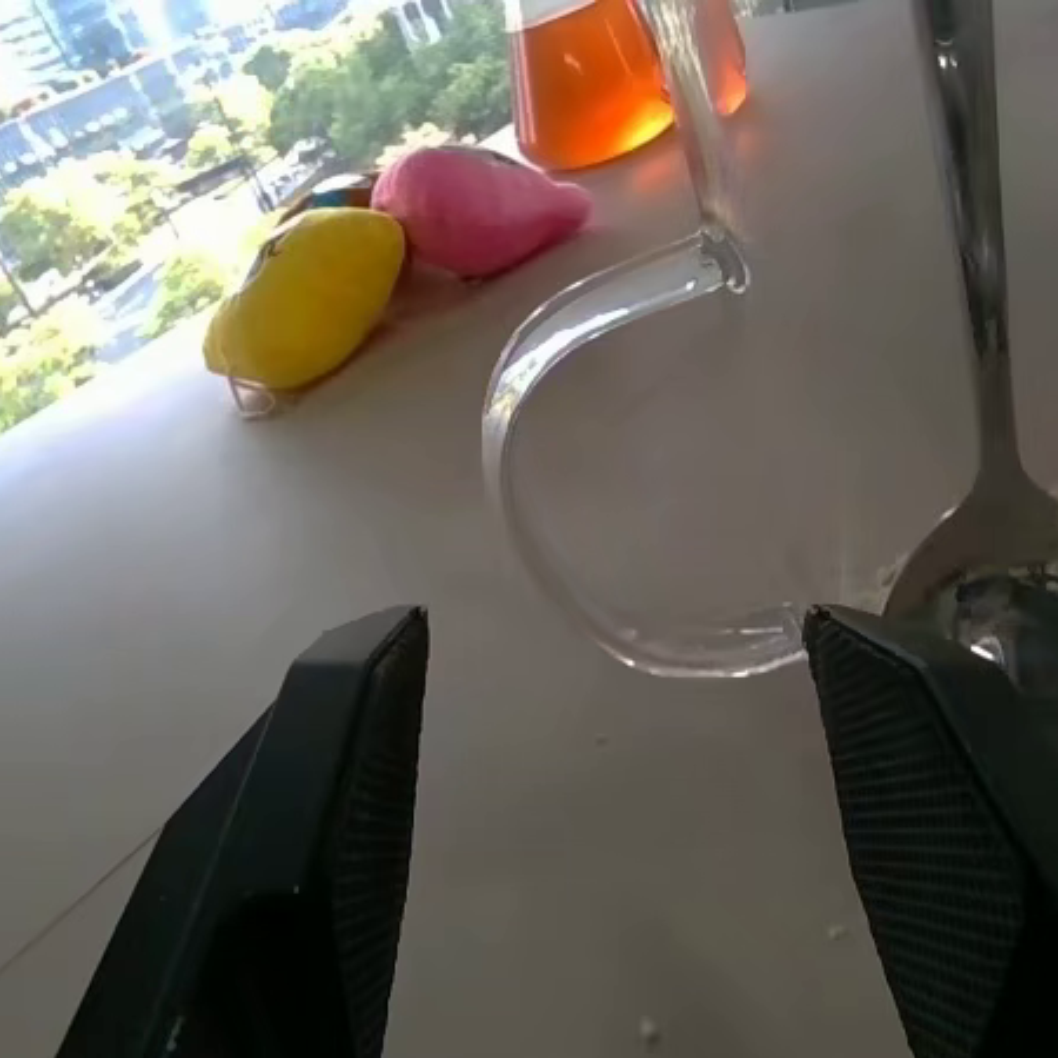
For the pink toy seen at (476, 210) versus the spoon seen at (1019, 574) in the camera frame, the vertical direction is up.
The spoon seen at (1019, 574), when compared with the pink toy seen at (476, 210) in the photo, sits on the right.
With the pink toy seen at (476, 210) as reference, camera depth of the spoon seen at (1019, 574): closer.
